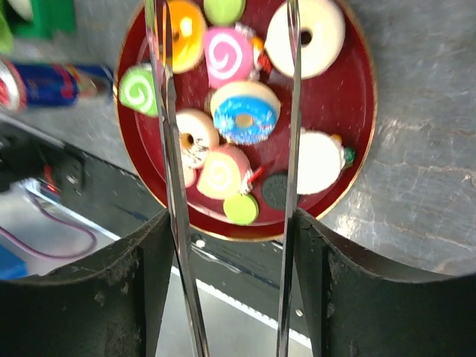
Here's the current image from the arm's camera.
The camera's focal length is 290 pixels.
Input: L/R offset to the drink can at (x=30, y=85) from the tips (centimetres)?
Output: 19.8 left
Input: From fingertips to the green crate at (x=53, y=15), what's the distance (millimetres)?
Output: 378
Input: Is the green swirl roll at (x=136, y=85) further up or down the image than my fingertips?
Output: up
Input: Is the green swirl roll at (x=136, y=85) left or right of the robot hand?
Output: left
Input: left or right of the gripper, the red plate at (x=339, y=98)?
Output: right
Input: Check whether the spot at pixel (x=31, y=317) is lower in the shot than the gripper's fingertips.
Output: yes
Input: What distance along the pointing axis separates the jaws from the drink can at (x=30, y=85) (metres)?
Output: 0.172
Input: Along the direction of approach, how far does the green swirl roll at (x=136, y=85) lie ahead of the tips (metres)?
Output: 0.215
